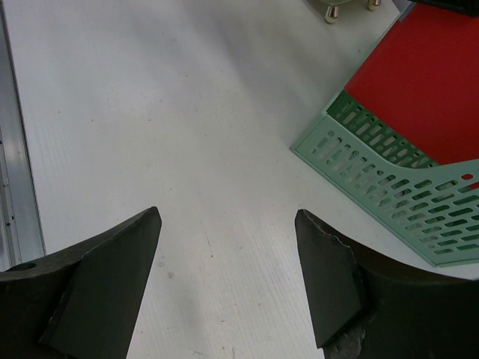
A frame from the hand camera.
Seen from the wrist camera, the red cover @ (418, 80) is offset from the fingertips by 194 millimeters to the right.
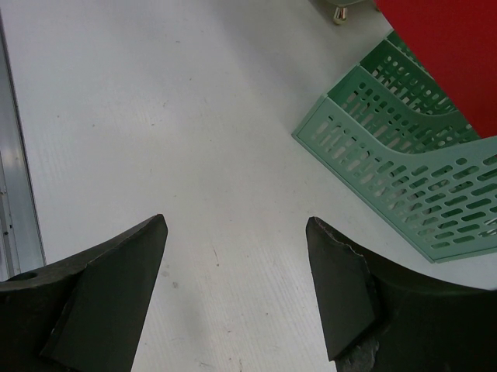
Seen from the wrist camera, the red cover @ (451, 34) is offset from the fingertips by 187 millimeters to the right.
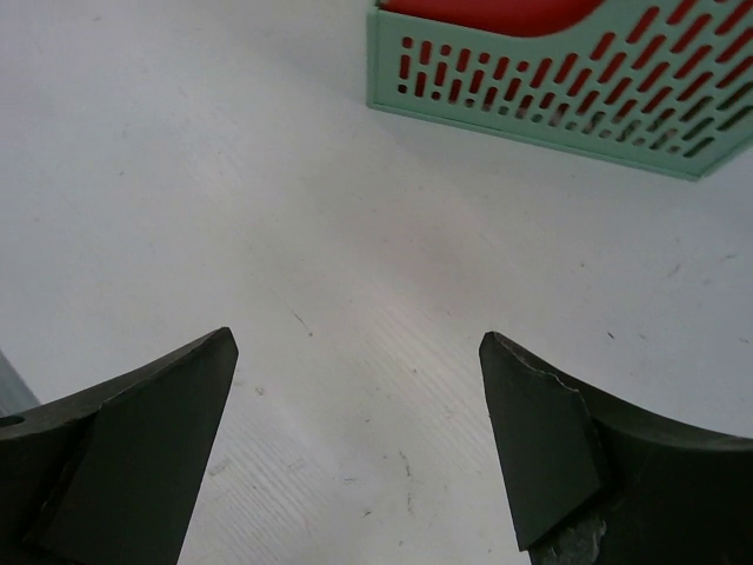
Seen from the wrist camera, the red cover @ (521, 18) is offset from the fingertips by 85 millimeters to the right.
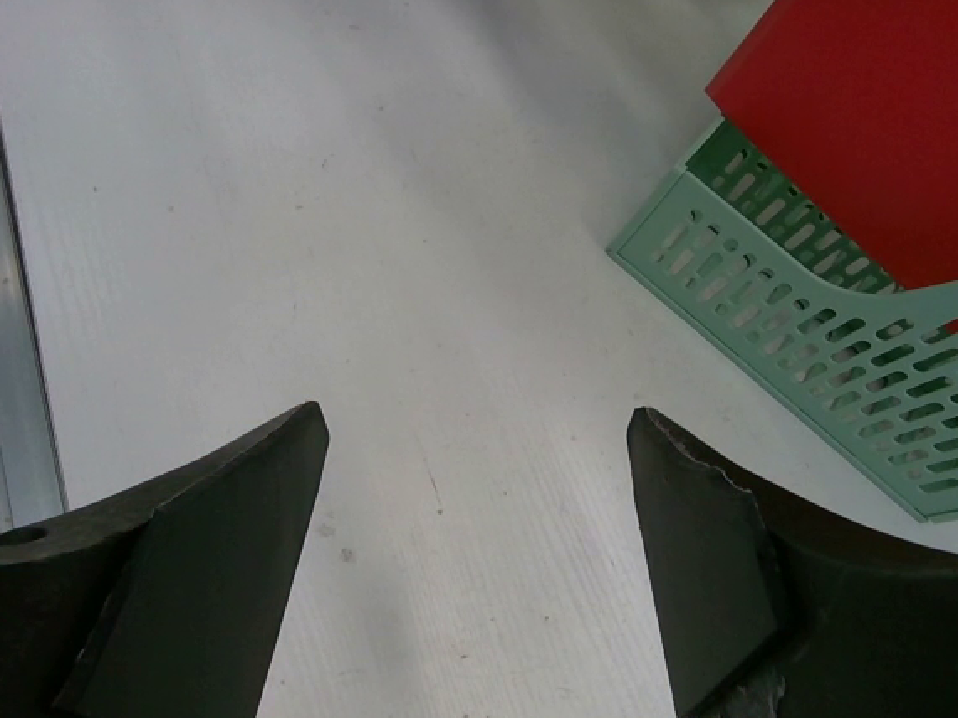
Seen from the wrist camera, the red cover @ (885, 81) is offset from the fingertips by 178 millimeters to the right.
